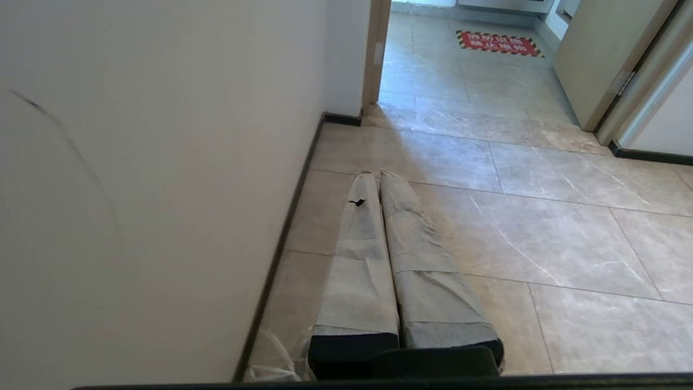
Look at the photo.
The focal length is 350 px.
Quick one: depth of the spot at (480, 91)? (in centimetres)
203.2 centimetres

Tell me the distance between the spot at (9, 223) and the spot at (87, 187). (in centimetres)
7.3 centimetres

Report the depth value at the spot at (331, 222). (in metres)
1.218 metres

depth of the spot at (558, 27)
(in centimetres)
260.5 centimetres

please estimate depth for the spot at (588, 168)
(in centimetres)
154.6 centimetres

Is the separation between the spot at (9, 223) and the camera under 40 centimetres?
yep

